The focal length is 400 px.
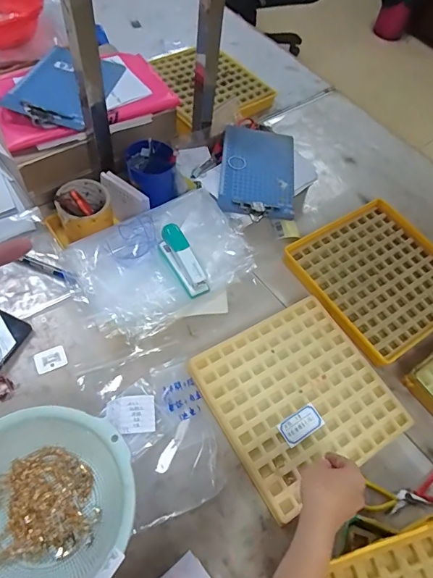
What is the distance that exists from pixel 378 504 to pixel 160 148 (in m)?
0.659

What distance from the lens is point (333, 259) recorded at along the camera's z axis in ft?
2.517

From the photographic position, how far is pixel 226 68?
3.356 feet

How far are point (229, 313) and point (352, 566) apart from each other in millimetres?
395

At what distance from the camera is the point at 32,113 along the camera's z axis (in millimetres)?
680

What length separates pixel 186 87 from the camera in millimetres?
960

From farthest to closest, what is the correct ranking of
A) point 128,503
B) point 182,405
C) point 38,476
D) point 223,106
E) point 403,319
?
point 223,106
point 403,319
point 182,405
point 38,476
point 128,503

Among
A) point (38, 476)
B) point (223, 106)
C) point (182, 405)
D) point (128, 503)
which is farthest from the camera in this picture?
point (223, 106)

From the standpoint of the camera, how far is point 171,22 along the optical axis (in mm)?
1169

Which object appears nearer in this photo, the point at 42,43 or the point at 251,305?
the point at 251,305

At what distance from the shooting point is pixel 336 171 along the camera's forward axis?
922mm

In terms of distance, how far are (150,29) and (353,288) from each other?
0.977 meters

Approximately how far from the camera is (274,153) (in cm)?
82.8

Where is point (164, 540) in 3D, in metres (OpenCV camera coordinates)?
(-0.067, 0.327, 0.523)

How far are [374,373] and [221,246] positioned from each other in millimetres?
323

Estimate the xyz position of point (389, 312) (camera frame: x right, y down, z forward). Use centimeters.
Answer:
(31.0, 4.2, 71.9)

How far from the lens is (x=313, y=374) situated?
25.38 inches

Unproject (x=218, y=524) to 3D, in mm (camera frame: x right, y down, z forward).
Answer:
(2, 315, 538)

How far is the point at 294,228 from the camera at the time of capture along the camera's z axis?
83.8 cm

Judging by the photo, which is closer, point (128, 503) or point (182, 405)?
point (128, 503)

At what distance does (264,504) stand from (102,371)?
0.305 meters

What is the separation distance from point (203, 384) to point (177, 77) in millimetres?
758

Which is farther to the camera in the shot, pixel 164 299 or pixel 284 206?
pixel 284 206
